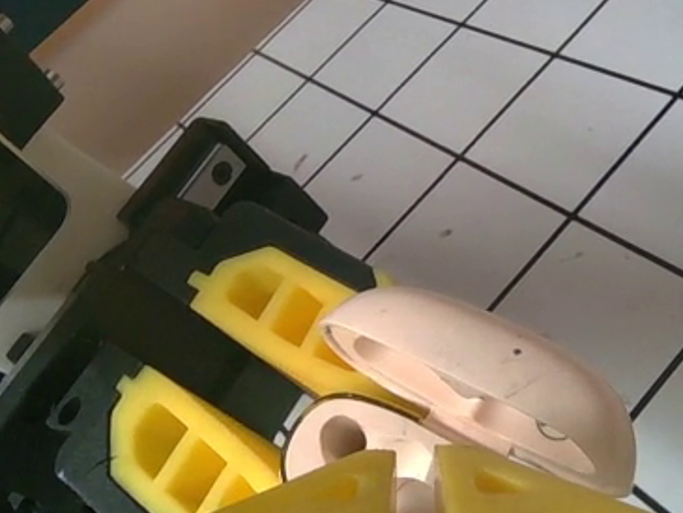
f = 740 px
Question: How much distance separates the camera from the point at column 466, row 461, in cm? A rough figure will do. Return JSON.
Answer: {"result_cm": 8}

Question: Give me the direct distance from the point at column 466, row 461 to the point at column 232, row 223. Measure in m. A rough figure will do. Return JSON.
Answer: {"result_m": 0.09}

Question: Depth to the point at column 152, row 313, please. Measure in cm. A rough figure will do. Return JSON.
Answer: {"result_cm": 16}

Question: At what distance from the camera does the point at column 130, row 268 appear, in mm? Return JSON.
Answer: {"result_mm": 165}

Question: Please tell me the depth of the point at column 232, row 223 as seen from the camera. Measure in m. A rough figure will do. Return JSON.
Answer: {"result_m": 0.16}

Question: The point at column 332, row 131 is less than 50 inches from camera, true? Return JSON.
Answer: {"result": true}

